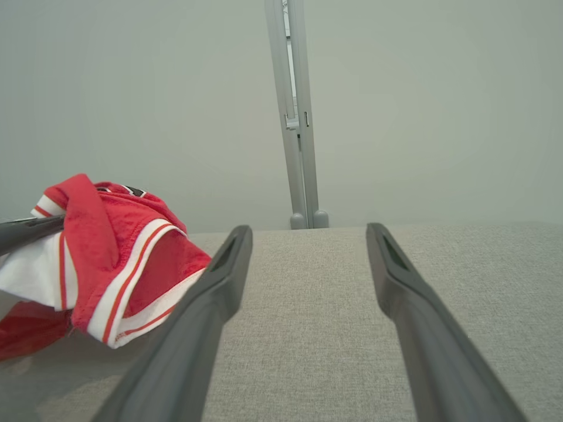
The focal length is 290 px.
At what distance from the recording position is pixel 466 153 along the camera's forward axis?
1.887ft

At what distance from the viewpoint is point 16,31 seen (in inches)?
23.51

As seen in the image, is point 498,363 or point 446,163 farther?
point 446,163

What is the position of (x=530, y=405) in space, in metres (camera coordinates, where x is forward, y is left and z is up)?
(0.180, -0.170, -0.134)

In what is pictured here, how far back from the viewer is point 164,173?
0.720m

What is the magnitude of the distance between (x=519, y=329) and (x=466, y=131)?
44.8 cm

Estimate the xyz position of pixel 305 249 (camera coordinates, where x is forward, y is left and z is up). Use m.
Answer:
(0.383, -0.033, -0.051)

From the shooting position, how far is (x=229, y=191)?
0.727 metres

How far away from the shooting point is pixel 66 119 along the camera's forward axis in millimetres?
681

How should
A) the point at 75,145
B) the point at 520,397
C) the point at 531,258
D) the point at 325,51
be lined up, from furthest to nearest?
the point at 75,145
the point at 325,51
the point at 531,258
the point at 520,397

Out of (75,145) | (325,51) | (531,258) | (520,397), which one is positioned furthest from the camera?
(75,145)

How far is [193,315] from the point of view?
7.3cm

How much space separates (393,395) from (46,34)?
85.1 cm

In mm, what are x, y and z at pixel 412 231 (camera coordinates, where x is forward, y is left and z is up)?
(398, -186, -30)

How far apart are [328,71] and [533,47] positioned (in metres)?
0.363

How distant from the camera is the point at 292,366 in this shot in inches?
9.10

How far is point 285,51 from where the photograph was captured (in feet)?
1.818

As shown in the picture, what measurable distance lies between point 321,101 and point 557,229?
1.478 ft

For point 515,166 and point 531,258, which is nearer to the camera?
point 531,258

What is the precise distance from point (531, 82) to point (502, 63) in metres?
0.069

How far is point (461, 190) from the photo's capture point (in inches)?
24.15

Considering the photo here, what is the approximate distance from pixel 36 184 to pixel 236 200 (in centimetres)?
53.0

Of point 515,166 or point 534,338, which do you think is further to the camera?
point 515,166
